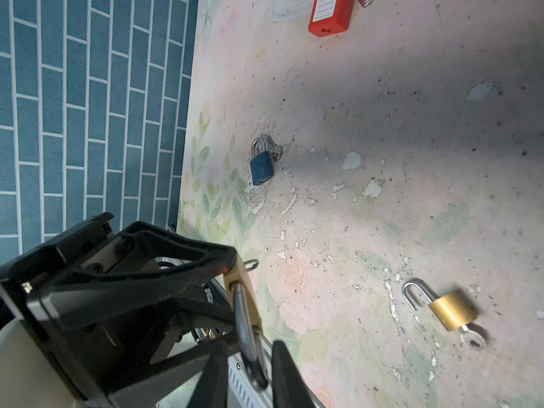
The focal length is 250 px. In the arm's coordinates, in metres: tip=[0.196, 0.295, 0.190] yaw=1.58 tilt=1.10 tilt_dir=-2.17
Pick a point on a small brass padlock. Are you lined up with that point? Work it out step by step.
Small brass padlock: pixel (450, 309)
Spot straight below the gripper: (441, 291)
Error right in the image ≈ 0.009 m
Error up in the image ≈ -0.008 m
Image right, in the arm's axes = (cos(yaw), sin(yaw)) = (cos(1.58), sin(1.58)) = (-0.009, 1.000)
Image up, in the arm's axes = (-sin(yaw), cos(yaw)) = (-1.000, -0.009)
Move = error right × image right + error up × image up = 0.009 × (-0.009, 1.000) + (-0.008) × (-1.000, -0.009) = (0.008, 0.009) m
Goal = tip + move = (0.196, 0.295) + (0.008, 0.009) = (0.204, 0.304) m
Distance to move = √(0.008² + 0.009²) = 0.012 m
Lined up (within 0.02 m)? 0.012 < 0.02, so yes
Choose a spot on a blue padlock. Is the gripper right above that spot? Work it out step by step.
Blue padlock: pixel (265, 150)
Spot straight below the gripper: (441, 291)
Error right in the image ≈ -0.198 m
Error up in the image ≈ 0.150 m
Image right, in the arm's axes = (cos(yaw), sin(yaw)) = (cos(1.58), sin(1.58)) = (-0.009, 1.000)
Image up, in the arm's axes = (-sin(yaw), cos(yaw)) = (-1.000, -0.009)
Move = error right × image right + error up × image up = -0.198 × (-0.009, 1.000) + 0.150 × (-1.000, -0.009) = (-0.148, -0.199) m
Goal = tip + move = (0.196, 0.295) + (-0.148, -0.199) = (0.048, 0.096) m
Distance to move = √((-0.148)² + (-0.199)²) = 0.248 m
Lined up (within 0.02 m)? 0.248 ≥ 0.02, so no
